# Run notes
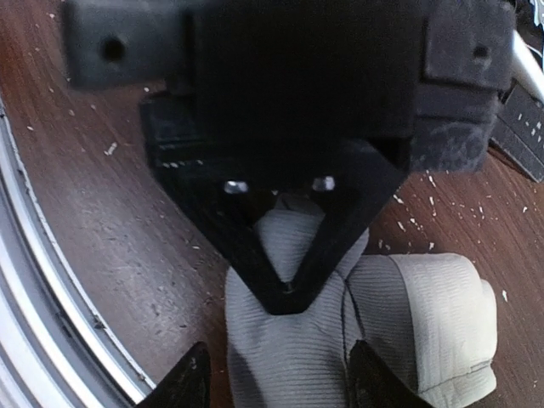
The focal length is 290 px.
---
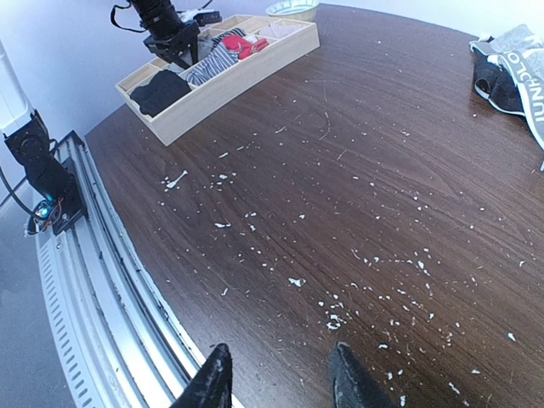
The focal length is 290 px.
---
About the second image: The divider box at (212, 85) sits 40.3 cm from the camera.
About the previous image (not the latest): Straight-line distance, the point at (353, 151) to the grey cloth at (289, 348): 7.8 cm.
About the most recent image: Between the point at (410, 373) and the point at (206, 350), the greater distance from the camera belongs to the point at (206, 350).
